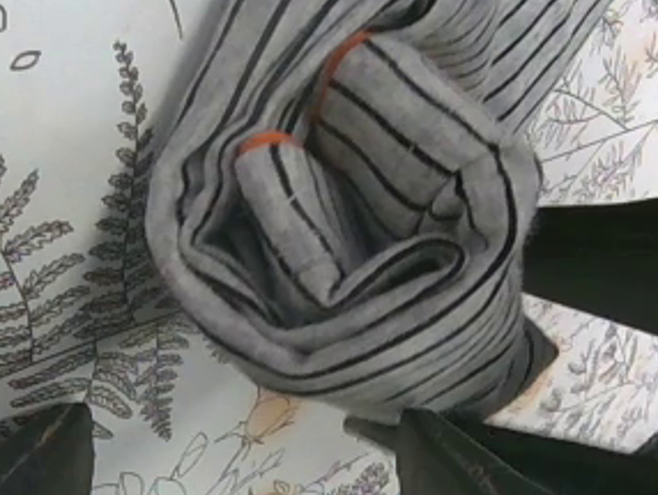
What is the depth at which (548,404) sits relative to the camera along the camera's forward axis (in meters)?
0.354

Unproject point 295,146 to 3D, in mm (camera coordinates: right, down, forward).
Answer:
(-5, -15, 139)

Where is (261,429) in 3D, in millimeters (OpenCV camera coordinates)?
(-15, 40, 195)

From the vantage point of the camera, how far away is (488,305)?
0.449 feet

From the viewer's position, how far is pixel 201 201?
13.6cm

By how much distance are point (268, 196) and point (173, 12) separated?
0.029 metres

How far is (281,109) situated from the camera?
139 millimetres

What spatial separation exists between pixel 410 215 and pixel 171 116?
0.129 feet

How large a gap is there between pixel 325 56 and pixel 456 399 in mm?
60

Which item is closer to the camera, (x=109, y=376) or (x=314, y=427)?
(x=109, y=376)

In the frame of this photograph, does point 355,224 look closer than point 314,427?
Yes

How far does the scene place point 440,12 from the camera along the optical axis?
0.486ft

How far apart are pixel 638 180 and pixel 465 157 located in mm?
205

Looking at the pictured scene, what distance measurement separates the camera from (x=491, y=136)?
0.136 meters

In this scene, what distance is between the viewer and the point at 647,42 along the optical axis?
0.275 metres

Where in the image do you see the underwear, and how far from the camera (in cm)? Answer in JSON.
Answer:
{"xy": [360, 217], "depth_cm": 14.4}

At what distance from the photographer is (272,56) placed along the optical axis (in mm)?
136
